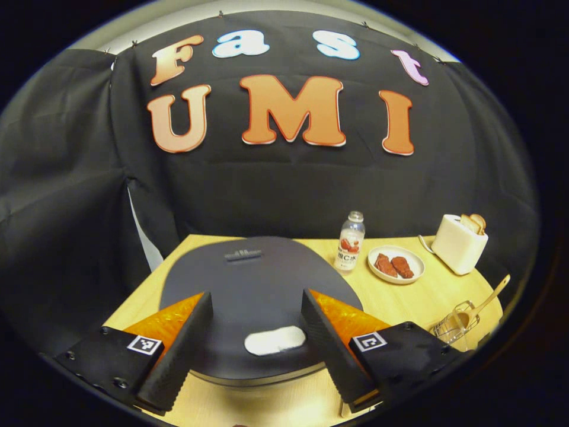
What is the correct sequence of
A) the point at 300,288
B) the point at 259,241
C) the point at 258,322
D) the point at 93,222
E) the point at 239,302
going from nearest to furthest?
1. the point at 258,322
2. the point at 239,302
3. the point at 300,288
4. the point at 259,241
5. the point at 93,222

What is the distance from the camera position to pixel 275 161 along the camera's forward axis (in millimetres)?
642

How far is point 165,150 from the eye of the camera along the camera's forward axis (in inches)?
25.11

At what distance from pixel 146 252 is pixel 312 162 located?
101.5 centimetres

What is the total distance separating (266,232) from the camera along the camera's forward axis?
76.3cm

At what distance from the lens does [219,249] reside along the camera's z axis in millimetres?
262

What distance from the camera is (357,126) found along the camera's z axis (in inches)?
22.86

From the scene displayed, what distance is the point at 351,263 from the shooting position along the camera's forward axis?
47.6cm

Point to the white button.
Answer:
(275,341)

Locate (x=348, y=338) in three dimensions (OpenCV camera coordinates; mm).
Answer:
(37, 71, 74)

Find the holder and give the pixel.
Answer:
(456,325)

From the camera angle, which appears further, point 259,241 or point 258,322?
point 259,241

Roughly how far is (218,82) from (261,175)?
17.68 inches

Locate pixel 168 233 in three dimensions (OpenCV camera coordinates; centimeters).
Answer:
(-62.6, 12.7, 88.1)

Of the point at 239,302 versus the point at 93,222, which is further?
the point at 93,222

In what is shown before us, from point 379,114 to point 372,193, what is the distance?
1.128ft

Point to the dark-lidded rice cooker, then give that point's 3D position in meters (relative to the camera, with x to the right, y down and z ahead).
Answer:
(251, 273), at (-0.037, 0.080, 0.210)

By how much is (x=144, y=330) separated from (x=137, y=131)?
93.7 centimetres

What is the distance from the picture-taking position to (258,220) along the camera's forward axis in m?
0.744

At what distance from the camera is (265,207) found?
0.718 metres
